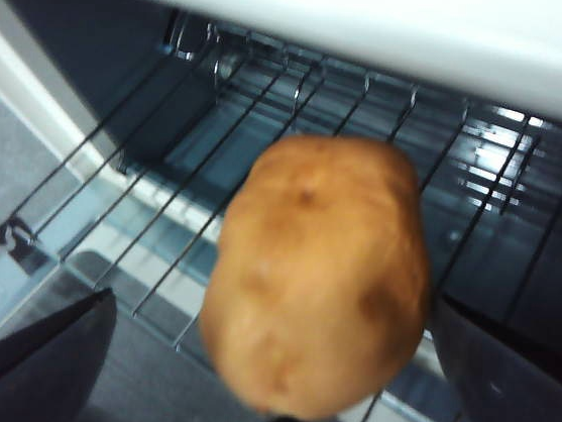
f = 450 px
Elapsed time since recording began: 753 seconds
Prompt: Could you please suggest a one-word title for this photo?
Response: Potato

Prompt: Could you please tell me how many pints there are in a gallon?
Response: There are eight pints in a gallon.

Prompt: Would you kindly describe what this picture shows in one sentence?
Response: A brownish-orange, potato-like object is seen close up in front of a wire rack in what looks like a small white oven, with dark gripper fingers at the edges.

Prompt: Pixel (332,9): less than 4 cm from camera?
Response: No.

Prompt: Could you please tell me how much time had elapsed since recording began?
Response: 753 seconds

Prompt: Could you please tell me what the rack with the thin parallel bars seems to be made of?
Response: It seems to be made of metal wire.

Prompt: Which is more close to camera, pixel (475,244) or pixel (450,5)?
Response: Pixel (450,5).

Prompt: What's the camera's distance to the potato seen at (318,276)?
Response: 11.2 cm.

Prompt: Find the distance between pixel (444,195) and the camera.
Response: 25.5 cm.

